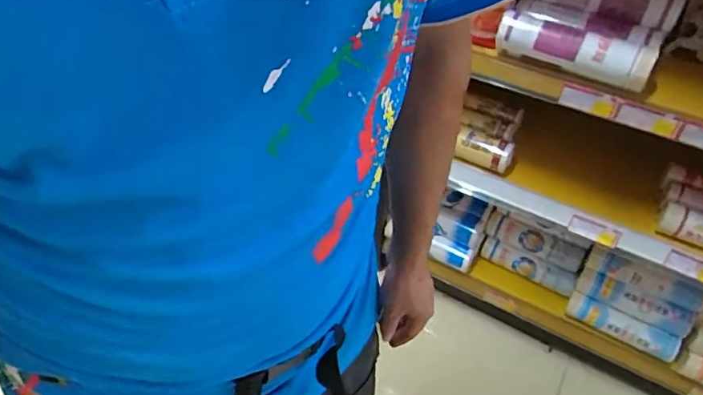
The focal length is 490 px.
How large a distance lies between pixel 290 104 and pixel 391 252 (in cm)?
33.4

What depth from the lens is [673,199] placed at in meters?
0.934

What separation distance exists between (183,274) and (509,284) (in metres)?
1.200

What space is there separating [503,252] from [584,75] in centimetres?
61.6

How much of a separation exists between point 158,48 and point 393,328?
46.7cm

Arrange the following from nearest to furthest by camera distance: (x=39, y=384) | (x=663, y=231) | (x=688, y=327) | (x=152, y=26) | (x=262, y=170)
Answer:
1. (x=152, y=26)
2. (x=262, y=170)
3. (x=39, y=384)
4. (x=663, y=231)
5. (x=688, y=327)

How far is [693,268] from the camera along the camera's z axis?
3.018 ft

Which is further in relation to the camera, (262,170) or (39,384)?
(39,384)

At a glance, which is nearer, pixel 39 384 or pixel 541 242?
pixel 39 384

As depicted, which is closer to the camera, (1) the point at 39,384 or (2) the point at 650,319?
(1) the point at 39,384

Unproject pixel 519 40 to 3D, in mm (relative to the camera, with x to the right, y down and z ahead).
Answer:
(281, -263, 826)

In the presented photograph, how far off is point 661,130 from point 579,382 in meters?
0.862

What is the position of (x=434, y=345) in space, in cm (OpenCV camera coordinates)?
(21.5, 38.6, 127.9)

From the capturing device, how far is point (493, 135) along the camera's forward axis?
106.8 cm

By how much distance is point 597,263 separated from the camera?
3.796 ft

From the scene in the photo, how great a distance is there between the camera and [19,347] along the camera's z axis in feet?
1.039

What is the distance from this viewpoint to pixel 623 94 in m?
0.767

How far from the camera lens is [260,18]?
199 millimetres

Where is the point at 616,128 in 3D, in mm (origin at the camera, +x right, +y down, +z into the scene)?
(603, -156, 1114)

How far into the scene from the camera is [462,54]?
0.398 m

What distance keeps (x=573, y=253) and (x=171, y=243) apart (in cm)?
119.1

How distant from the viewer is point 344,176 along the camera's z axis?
28.7cm

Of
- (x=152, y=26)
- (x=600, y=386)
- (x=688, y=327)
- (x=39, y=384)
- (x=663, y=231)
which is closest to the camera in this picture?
(x=152, y=26)
